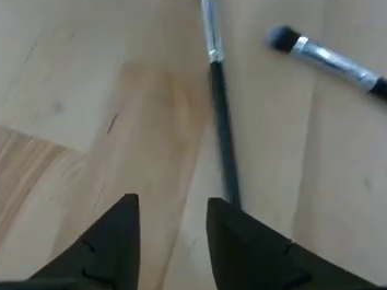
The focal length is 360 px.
### Whether the silver collar at 361,76 is to the gripper's right. Answer yes or no.
yes

### How far must you still advance to be level with the silver collar at 361,76 in centimeters? Leave out the unit.
6.5

